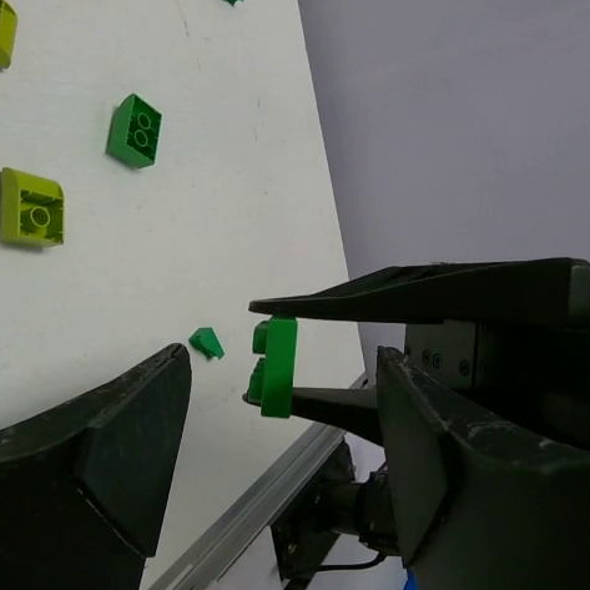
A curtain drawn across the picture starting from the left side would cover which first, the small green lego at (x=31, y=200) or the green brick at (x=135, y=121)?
the small green lego
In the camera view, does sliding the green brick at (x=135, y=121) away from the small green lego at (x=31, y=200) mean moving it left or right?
right
